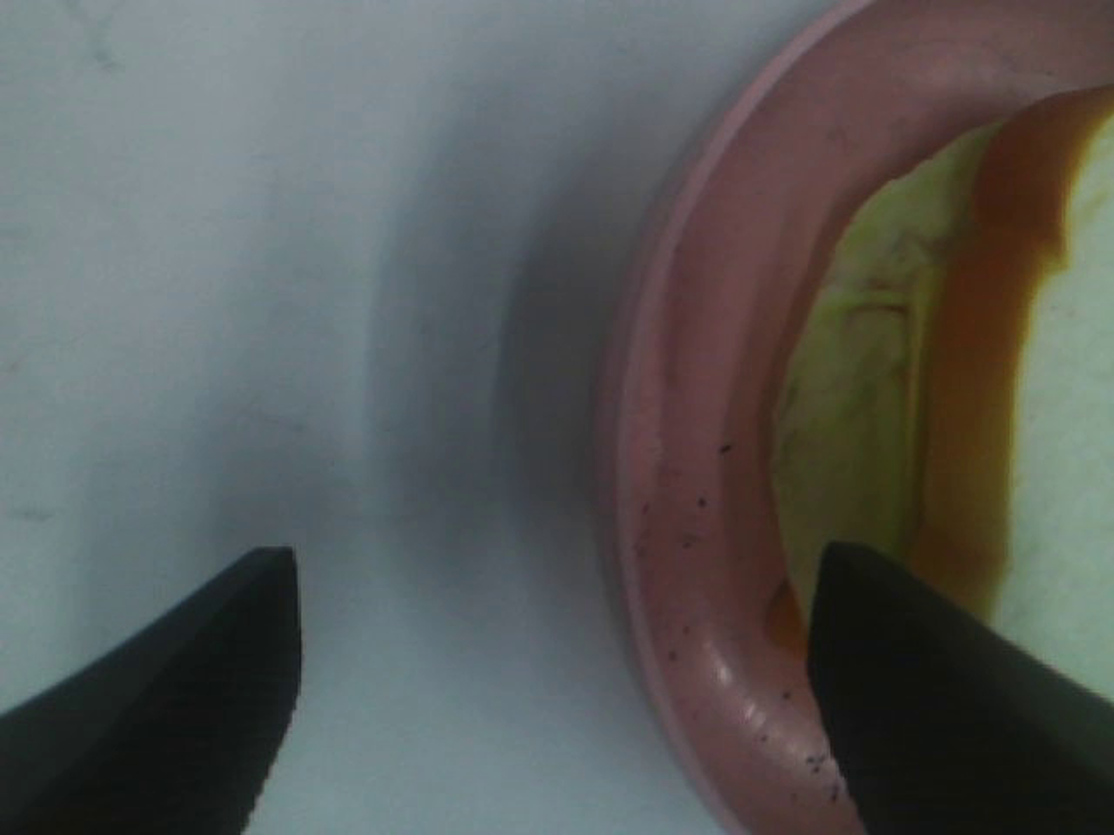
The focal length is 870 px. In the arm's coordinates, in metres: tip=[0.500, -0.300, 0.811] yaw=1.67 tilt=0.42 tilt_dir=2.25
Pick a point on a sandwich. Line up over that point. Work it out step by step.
Sandwich: at (975, 312)
Spot straight below the gripper: (450, 501)
Gap right in the image ≈ 0.085 m
Gap up in the image ≈ 0.039 m
Image right, in the arm's axes = (cos(yaw), sin(yaw)) = (cos(1.67), sin(1.67)) = (-0.099, 0.995)
Image up, in the arm's axes = (-sin(yaw), cos(yaw)) = (-0.995, -0.099)
Move = gap right * image right + gap up * image up = 0.085 * (-0.099, 0.995) + 0.039 * (-0.995, -0.099) = (-0.047, 0.081) m
Goal = tip + move = (0.500, -0.300) + (-0.047, 0.081) = (0.453, -0.219) m
Distance to move = sqrt((-0.047)^2 + 0.081^2) = 0.094 m
Lined up before moving (within 0.02 m)? 0.094 >= 0.02, so no
